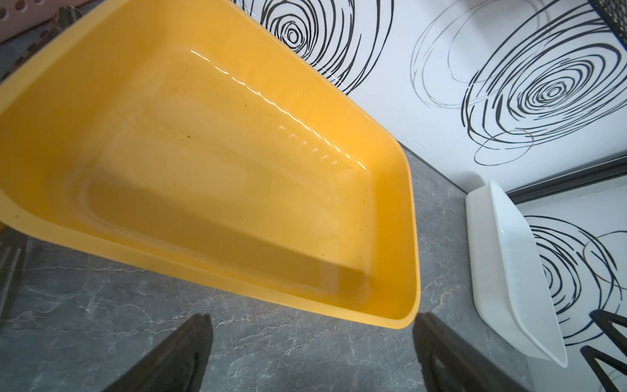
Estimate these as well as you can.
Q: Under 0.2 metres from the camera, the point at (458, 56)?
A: No.
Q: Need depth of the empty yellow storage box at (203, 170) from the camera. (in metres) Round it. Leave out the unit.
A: 0.22
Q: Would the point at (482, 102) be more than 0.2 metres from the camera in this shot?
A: Yes.
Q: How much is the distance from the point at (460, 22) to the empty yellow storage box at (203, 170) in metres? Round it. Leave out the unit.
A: 0.44
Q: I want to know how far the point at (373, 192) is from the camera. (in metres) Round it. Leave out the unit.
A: 0.36
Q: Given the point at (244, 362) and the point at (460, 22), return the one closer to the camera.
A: point at (244, 362)
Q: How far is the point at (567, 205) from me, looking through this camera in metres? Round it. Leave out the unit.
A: 0.59
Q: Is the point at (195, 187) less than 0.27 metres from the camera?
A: Yes.
